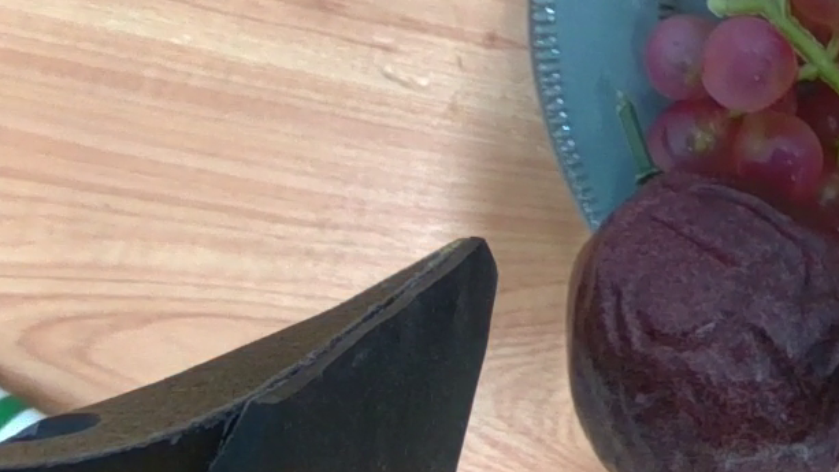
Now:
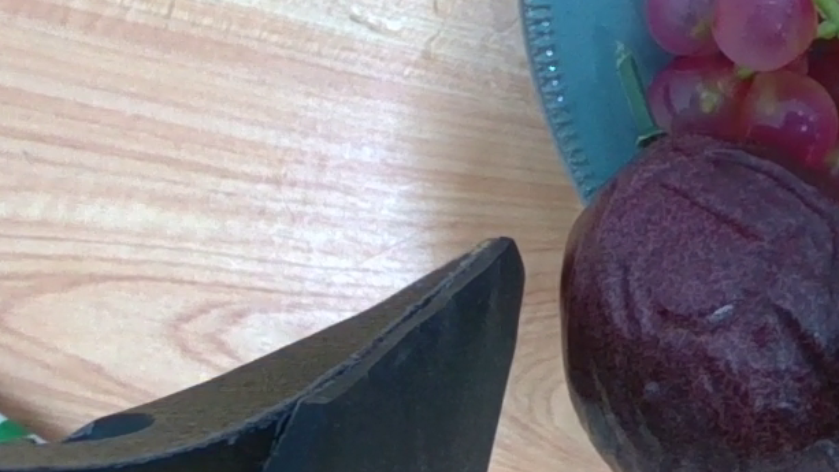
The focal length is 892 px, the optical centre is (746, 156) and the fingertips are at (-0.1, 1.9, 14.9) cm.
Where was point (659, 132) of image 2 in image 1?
[655, 170]
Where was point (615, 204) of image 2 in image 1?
[609, 236]
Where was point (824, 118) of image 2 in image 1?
[809, 153]
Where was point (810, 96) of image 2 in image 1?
[795, 133]
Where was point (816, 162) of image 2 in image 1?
[803, 194]
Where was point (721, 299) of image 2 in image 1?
[702, 319]
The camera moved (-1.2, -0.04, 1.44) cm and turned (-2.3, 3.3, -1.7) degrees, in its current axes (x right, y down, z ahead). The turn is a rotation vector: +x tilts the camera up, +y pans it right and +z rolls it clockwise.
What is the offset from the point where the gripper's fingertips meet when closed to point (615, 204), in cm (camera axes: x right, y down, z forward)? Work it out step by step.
In image 1: (609, 236)
Lens distortion: small
Corrected for the turn = (609, 236) rotated by (2.3, -3.3, 1.7) degrees = (555, 196)
Disparity in x = 555 − 615 = -60 px
Pixels from centre = 555 − 746 = -191 px
Depth = (focal length × move right − pixels from centre × move ahead) ÷ disparity = (892 × (-1.2) − (-191) × 1.44) ÷ (-60) = (-1070.4 − (-275.04)) ÷ (-60) = -795.36 ÷ (-60) = 13.3 cm
Right of the camera = (x − centre x) × depth ÷ focal length = (615 − 746) × 13.3 ÷ 892 = -2.0 cm
Down from the camera = (y − centre y) × depth ÷ focal length = (204 − 156) × 13.3 ÷ 892 = 0.7 cm
Offset = (right, down, depth) − fingertips = (-2.0, 0.7, 13.3) − (-0.1, 1.9, 14.9) = (-1.9, -1.2, -1.6) cm
Between the fingers? no
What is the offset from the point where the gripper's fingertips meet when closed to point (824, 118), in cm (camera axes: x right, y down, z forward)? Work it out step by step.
In image 1: (809, 153)
Lens distortion: small
Corrected for the turn = (809, 153) rotated by (2.3, -3.3, 1.7) degrees = (758, 118)
Disparity in x = 758 − 824 = -66 px
Pixels from centre = 758 − 746 = 12 px
Depth = (focal length × move right − pixels from centre × move ahead) ÷ disparity = (892 × (-1.2) − 12 × 1.44) ÷ (-66) = (-1070.4 − 17.28) ÷ (-66) = -1087.68 ÷ (-66) = 16.5 cm
Right of the camera = (x − centre x) × depth ÷ focal length = (824 − 746) × 16.5 ÷ 892 = 1.4 cm
Down from the camera = (y − centre y) × depth ÷ focal length = (118 − 156) × 16.5 ÷ 892 = -0.7 cm
Offset = (right, down, depth) − fingertips = (1.4, -0.7, 16.5) − (-0.1, 1.9, 14.9) = (1.5, -2.6, 1.6) cm
Between the fingers? no
